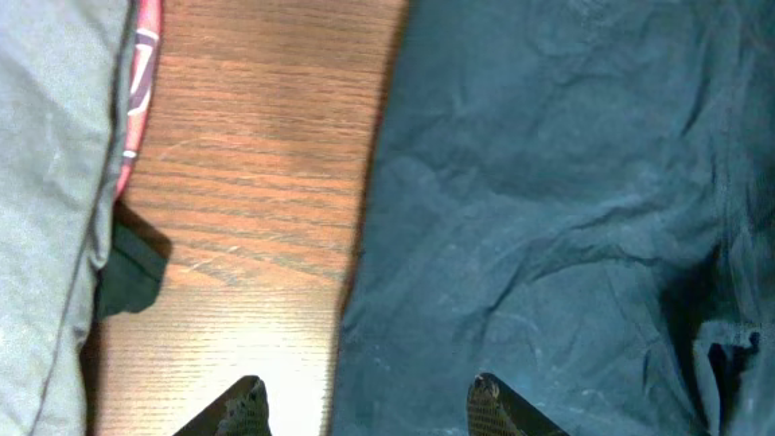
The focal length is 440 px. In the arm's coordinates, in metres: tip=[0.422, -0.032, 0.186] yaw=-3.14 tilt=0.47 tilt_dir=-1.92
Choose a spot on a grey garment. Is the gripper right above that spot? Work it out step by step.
Grey garment: pixel (35, 175)
Going straight down, the gripper lands at: (317, 288)
Gap right in the image ≈ -0.148 m
Gap up in the image ≈ 0.064 m
Image right, in the arm's axes = (cos(yaw), sin(yaw)) = (cos(-3.14), sin(-3.14)) = (-1.000, -0.002)
Image up, in the arm's axes = (-sin(yaw), cos(yaw)) = (0.002, -1.000)
Move = gap right × image right + gap up × image up = -0.148 × (-1.000, -0.002) + 0.064 × (0.002, -1.000) = (0.148, -0.064) m
New position = tip + move = (0.422, -0.032) + (0.148, -0.064) = (0.570, -0.096) m
Length of the move = √(0.148² + (-0.064)²) = 0.161 m
Lined up (within 0.02 m)? 0.161 ≥ 0.02, so no
